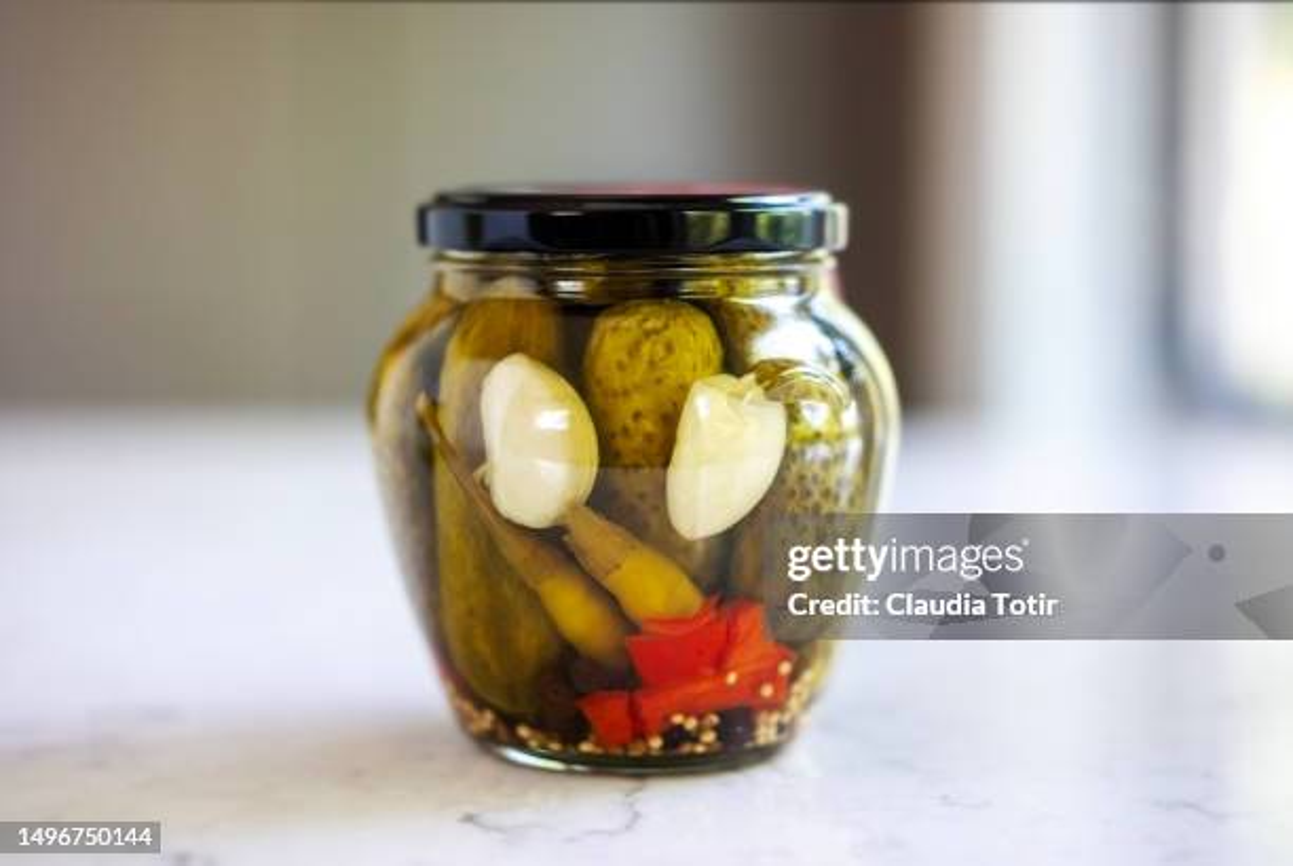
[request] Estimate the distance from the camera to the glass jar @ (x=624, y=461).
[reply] ~49.9 centimeters
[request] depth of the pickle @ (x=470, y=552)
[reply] ~51.8 centimeters
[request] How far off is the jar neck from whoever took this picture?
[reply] ~51.0 centimeters
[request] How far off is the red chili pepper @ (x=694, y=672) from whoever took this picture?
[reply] ~51.5 centimeters
